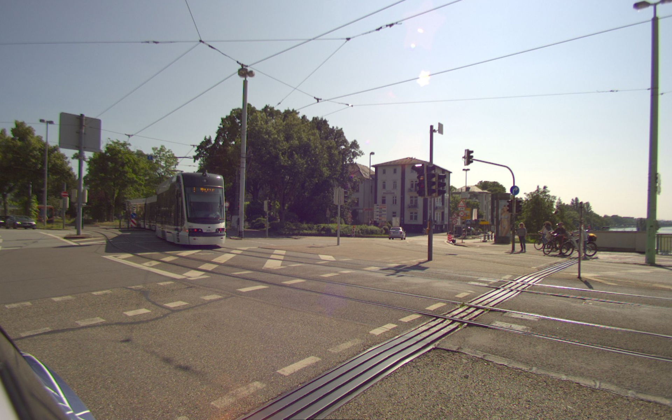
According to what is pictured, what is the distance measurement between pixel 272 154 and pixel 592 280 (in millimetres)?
29585

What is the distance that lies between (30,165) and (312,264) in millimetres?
48906

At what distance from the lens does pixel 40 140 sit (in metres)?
47.2

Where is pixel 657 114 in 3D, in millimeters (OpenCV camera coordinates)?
(13341, -3743, 14250)

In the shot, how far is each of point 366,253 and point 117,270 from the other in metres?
9.60

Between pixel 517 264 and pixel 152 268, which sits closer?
pixel 152 268

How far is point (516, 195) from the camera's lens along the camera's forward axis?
70.0ft

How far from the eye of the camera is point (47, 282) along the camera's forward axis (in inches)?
320

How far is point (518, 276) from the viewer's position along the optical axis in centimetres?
895

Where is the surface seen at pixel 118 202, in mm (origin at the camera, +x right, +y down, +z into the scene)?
(-41155, -1250, 67597)

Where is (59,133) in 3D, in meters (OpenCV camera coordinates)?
(-17.94, -4.83, 23.11)

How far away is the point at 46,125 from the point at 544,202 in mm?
63233

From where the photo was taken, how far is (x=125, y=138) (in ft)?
52.8

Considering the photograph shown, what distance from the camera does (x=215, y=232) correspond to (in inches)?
615

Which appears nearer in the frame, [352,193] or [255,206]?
[255,206]

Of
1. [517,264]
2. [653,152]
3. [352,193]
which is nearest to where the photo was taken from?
[517,264]

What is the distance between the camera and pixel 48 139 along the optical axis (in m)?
41.4

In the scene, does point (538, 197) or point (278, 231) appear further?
point (538, 197)

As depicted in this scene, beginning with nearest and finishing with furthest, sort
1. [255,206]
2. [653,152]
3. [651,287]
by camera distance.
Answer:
[651,287]
[653,152]
[255,206]

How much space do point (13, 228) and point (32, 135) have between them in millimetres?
15140

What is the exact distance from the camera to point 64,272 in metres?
9.68

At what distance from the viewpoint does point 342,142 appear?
6213cm

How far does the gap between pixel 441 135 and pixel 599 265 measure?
8188mm
